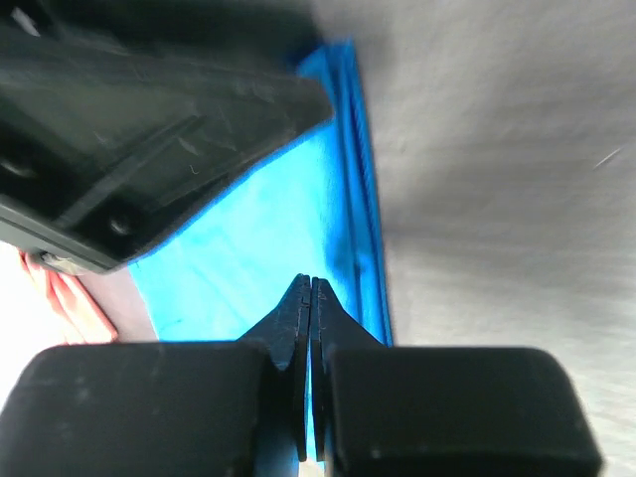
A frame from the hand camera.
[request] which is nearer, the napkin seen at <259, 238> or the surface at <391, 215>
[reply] the surface at <391, 215>
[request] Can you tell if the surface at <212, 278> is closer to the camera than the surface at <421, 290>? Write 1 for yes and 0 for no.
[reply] 0
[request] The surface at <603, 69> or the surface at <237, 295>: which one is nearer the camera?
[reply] the surface at <603, 69>
